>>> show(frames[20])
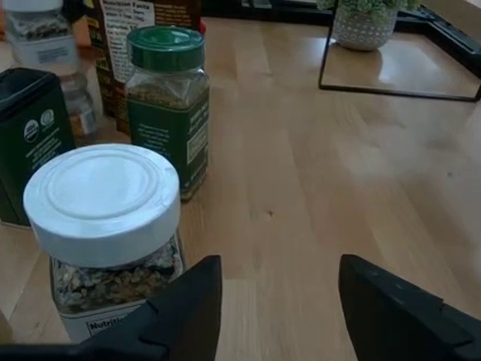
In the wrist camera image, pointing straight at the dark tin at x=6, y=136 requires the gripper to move up.
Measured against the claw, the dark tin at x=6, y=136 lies left.
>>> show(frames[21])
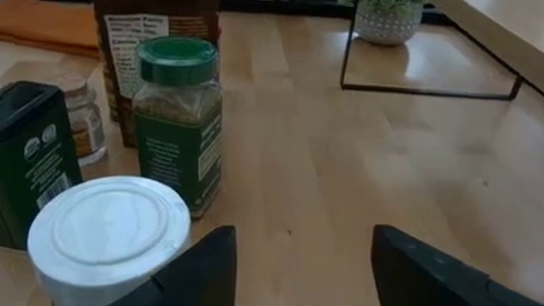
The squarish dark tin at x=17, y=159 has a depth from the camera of 0.22 m.
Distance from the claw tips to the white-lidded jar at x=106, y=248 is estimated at 0.05 m.
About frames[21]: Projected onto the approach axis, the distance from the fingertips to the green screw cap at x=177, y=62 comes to 0.13 m.
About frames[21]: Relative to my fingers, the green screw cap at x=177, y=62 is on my left.
